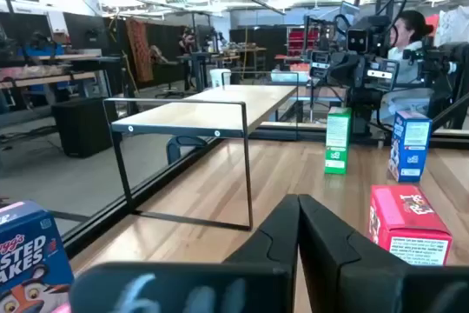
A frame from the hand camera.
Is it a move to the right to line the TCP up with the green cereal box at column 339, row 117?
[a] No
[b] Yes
[b]
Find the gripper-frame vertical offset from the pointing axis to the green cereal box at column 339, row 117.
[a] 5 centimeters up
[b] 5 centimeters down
[b]
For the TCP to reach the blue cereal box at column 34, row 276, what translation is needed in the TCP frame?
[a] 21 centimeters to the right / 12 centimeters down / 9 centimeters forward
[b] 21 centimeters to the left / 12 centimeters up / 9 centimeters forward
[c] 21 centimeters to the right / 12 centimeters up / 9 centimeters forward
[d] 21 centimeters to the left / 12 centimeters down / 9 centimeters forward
[d]
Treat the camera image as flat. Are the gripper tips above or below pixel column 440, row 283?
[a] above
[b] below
[a]
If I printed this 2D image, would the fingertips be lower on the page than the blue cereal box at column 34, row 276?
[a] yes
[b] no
[b]
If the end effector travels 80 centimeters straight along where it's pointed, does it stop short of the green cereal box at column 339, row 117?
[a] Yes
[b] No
[b]
